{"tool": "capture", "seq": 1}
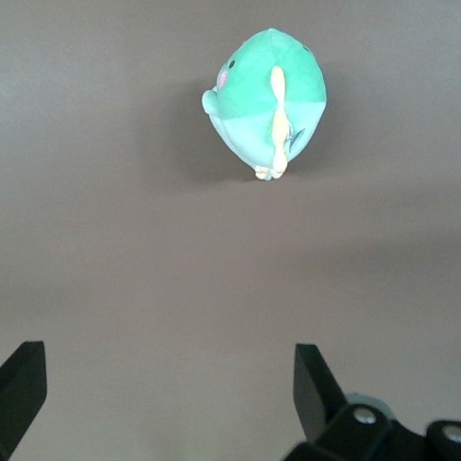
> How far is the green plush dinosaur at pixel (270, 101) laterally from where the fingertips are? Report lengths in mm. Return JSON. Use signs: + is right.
{"right_mm": 73}
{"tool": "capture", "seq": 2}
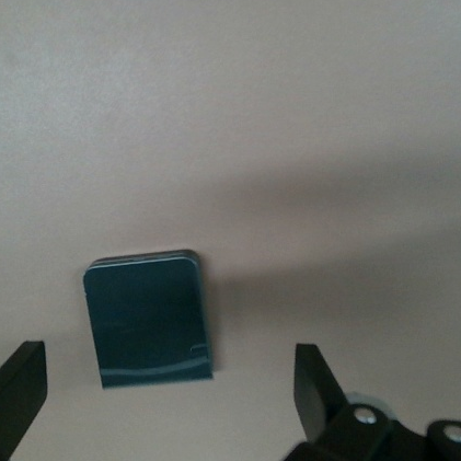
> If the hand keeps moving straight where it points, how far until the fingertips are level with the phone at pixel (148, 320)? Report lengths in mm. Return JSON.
{"value_mm": 94}
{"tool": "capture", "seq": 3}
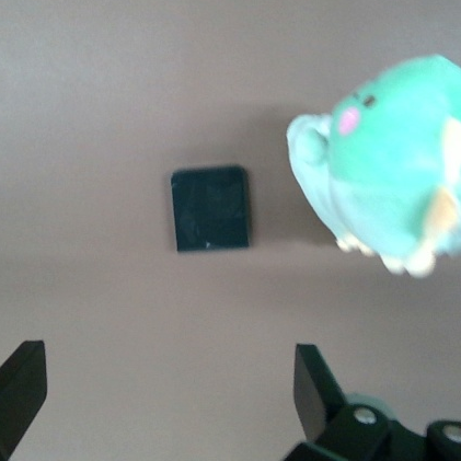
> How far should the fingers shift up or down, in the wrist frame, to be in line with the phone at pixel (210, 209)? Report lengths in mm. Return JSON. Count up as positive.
{"up_mm": 20}
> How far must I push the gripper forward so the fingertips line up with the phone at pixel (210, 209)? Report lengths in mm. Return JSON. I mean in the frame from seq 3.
{"value_mm": 260}
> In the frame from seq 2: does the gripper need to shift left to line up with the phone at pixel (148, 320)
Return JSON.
{"value": true}
